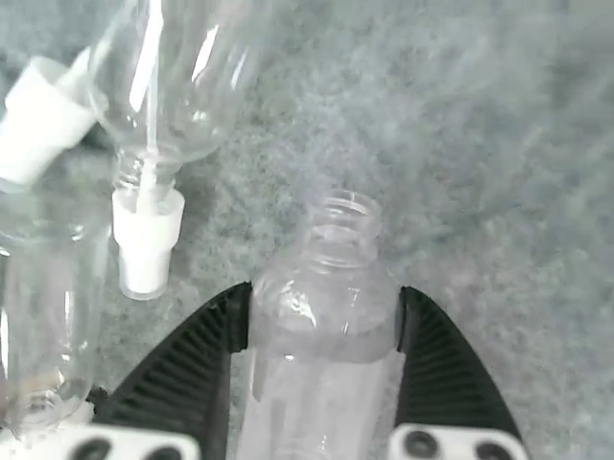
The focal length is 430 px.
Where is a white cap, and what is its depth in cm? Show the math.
Position in the image: (146, 235)
Opposite edges: (118, 245), (175, 244)
Size in the image = √((175 − 118)² + (245 − 244)²) = 57 px
True size ≈ 1.9 cm
Depth = focal length × true size ÷ size in the image = 430 × 1.9 ÷ 57 = 14.3 cm
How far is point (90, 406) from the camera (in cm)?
20.6
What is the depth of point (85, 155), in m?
0.155
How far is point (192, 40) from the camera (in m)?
0.136
